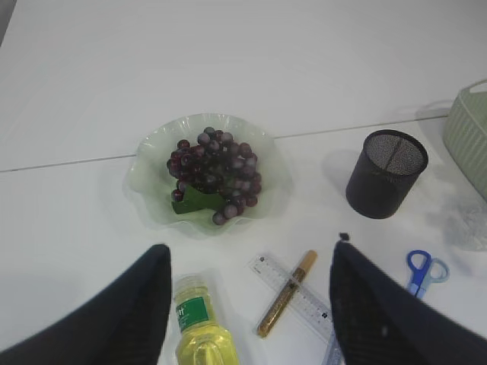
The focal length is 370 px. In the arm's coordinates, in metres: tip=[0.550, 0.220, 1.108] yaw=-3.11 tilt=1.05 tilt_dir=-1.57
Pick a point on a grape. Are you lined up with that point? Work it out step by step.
Grape: at (214, 175)
Spot straight below the gripper: below the picture
Error right in the picture ≈ -0.030 m
Error up in the picture ≈ 0.274 m
Picture right, in the arm's axes = (cos(yaw), sin(yaw)) = (cos(-3.11), sin(-3.11)) = (-1.000, -0.032)
Picture up, in the arm's axes = (-sin(yaw), cos(yaw)) = (0.032, -1.000)
Move = error right * picture right + error up * picture up = -0.030 * (-1.000, -0.032) + 0.274 * (0.032, -1.000) = (0.039, -0.273) m
New position = tip + move = (0.550, 0.220) + (0.039, -0.273) = (0.589, -0.053) m
Length of the move = sqrt(0.039^2 + (-0.273)^2) = 0.276 m
Lined up (within 0.02 m)? 0.276 >= 0.02, so no
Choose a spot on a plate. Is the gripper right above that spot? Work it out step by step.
Plate: at (148, 179)
Spot straight below the gripper: below the picture
Error right in the picture ≈ -0.123 m
Error up in the picture ≈ 0.274 m
Picture right, in the arm's axes = (cos(yaw), sin(yaw)) = (cos(-3.11), sin(-3.11)) = (-1.000, -0.032)
Picture up, in the arm's axes = (-sin(yaw), cos(yaw)) = (0.032, -1.000)
Move = error right * picture right + error up * picture up = -0.123 * (-1.000, -0.032) + 0.274 * (0.032, -1.000) = (0.132, -0.270) m
New position = tip + move = (0.550, 0.220) + (0.132, -0.270) = (0.682, -0.050) m
Length of the move = sqrt(0.132^2 + (-0.270)^2) = 0.301 m
Lined up (within 0.02 m)? 0.301 >= 0.02, so no
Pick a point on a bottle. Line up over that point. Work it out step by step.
Bottle: at (202, 334)
Spot straight below the gripper: below the picture
Error right in the picture ≈ -0.030 m
Error up in the picture ≈ 0.061 m
Picture right, in the arm's axes = (cos(yaw), sin(yaw)) = (cos(-3.11), sin(-3.11)) = (-1.000, -0.032)
Picture up, in the arm's axes = (-sin(yaw), cos(yaw)) = (0.032, -1.000)
Move = error right * picture right + error up * picture up = -0.030 * (-1.000, -0.032) + 0.061 * (0.032, -1.000) = (0.032, -0.060) m
New position = tip + move = (0.550, 0.220) + (0.032, -0.060) = (0.582, 0.160) m
Length of the move = sqrt(0.032^2 + (-0.060)^2) = 0.068 m
Lined up to begin with (within 0.02 m)? 0.068 >= 0.02, so no
